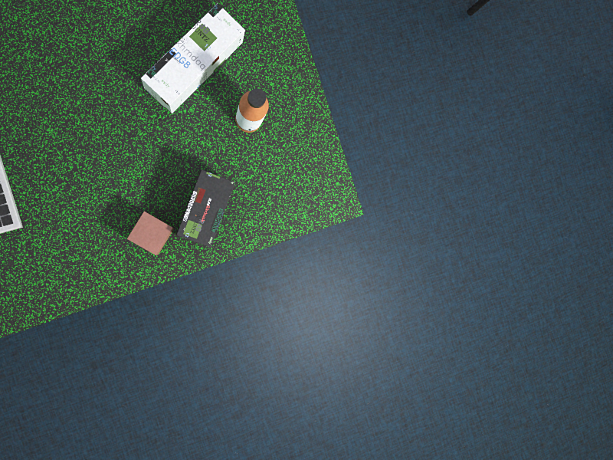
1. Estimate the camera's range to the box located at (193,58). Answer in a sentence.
That's 964 millimetres.
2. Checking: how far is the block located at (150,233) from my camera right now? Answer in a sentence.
It's roughly 950 millimetres from the lens.
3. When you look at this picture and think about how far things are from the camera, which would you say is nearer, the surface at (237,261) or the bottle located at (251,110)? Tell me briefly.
Closer: the bottle located at (251,110)
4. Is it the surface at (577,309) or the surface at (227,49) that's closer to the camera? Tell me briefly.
Should be the surface at (227,49).
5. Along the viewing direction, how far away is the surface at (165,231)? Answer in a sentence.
It's about 955 millimetres away.
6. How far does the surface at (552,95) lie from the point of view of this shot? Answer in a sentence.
I'd estimate 2203 millimetres.
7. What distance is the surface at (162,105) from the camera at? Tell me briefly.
About 1011 millimetres from the camera.
